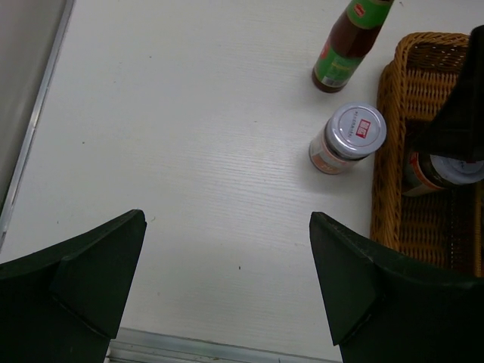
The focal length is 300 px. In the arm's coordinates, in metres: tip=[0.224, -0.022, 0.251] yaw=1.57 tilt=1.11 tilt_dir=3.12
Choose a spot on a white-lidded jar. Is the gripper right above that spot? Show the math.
White-lidded jar: pixel (353, 134)
Going straight down, the gripper lands at: (224, 238)
Error right in the image ≈ 0.136 m
Error up in the image ≈ 0.107 m
Image right, in the arm's axes = (cos(yaw), sin(yaw)) = (cos(1.57), sin(1.57)) = (0.001, 1.000)
Image up, in the arm's axes = (-sin(yaw), cos(yaw)) = (-1.000, 0.001)
Move = error right × image right + error up × image up = 0.136 × (0.001, 1.000) + 0.107 × (-1.000, 0.001) = (-0.107, 0.136) m
New position = tip + move = (0.224, -0.022) + (-0.107, 0.136) = (0.117, 0.114) m
Length of the move = √((-0.107)² + 0.136²) = 0.173 m
Lined up (within 0.02 m)? 0.173 ≥ 0.02, so no
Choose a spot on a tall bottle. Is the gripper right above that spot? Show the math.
Tall bottle: pixel (353, 34)
Going straight down, the gripper lands at: (224, 238)
Error right in the image ≈ 0.136 m
Error up in the image ≈ 0.214 m
Image right, in the arm's axes = (cos(yaw), sin(yaw)) = (cos(1.57), sin(1.57)) = (0.001, 1.000)
Image up, in the arm's axes = (-sin(yaw), cos(yaw)) = (-1.000, 0.001)
Move = error right × image right + error up × image up = 0.136 × (0.001, 1.000) + 0.214 × (-1.000, 0.001) = (-0.214, 0.136) m
New position = tip + move = (0.224, -0.022) + (-0.214, 0.136) = (0.010, 0.114) m
Length of the move = √((-0.214)² + 0.136²) = 0.254 m
Lined up (within 0.02 m)? 0.254 ≥ 0.02, so no
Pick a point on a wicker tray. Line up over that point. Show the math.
Wicker tray: pixel (434, 228)
Going straight down, the gripper lands at: (224, 238)
Error right in the image ≈ 0.274 m
Error up in the image ≈ 0.014 m
Image right, in the arm's axes = (cos(yaw), sin(yaw)) = (cos(1.57), sin(1.57)) = (0.001, 1.000)
Image up, in the arm's axes = (-sin(yaw), cos(yaw)) = (-1.000, 0.001)
Move = error right × image right + error up × image up = 0.274 × (0.001, 1.000) + 0.014 × (-1.000, 0.001) = (-0.014, 0.274) m
New position = tip + move = (0.224, -0.022) + (-0.014, 0.274) = (0.210, 0.252) m
Length of the move = √((-0.014)² + 0.274²) = 0.274 m
Lined up already (within 0.02 m)? 0.274 ≥ 0.02, so no
